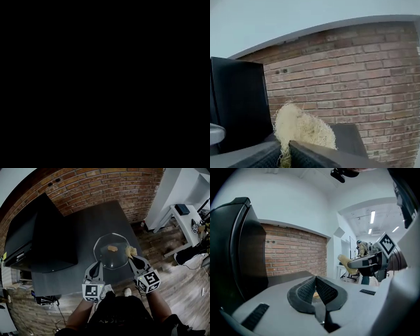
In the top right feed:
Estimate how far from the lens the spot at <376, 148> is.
Maybe 71.7 centimetres.
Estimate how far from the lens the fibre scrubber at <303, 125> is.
Maybe 11.2 centimetres.
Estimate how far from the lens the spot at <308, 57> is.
Maybe 78.5 centimetres.
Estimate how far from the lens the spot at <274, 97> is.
Maybe 84.0 centimetres.
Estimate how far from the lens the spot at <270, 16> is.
Maybe 67.6 centimetres.
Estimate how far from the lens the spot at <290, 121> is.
Maybe 11.2 centimetres.
